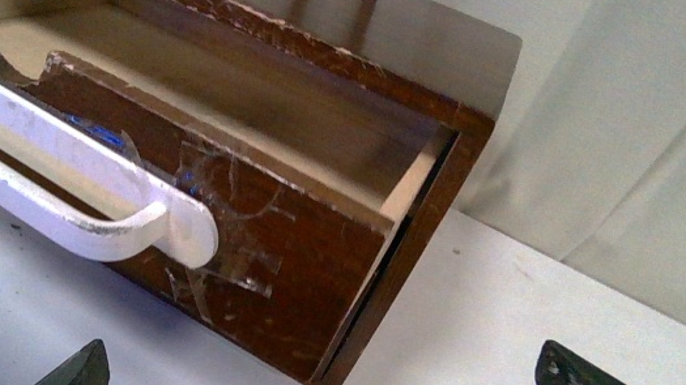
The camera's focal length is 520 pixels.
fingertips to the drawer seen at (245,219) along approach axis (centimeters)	8
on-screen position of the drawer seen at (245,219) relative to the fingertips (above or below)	above
